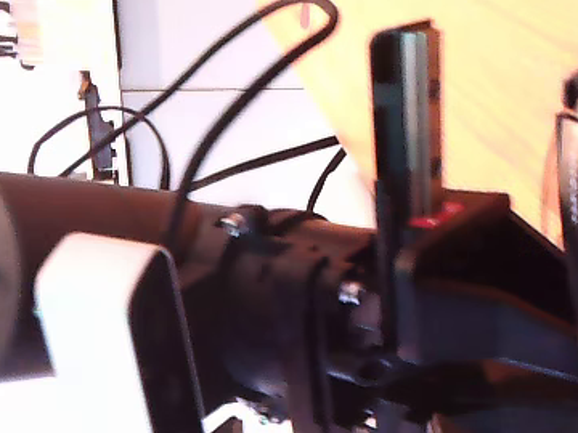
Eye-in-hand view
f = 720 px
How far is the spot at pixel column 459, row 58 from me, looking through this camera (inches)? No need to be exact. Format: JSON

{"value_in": 13}

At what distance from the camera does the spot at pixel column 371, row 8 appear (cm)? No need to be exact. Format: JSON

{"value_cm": 44}

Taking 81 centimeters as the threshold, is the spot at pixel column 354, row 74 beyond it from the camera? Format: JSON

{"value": false}

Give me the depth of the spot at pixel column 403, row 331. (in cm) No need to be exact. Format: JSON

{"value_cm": 18}

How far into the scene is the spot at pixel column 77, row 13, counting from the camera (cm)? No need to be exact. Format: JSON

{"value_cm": 228}

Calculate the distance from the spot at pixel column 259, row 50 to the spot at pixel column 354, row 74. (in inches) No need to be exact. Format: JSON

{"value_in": 63}

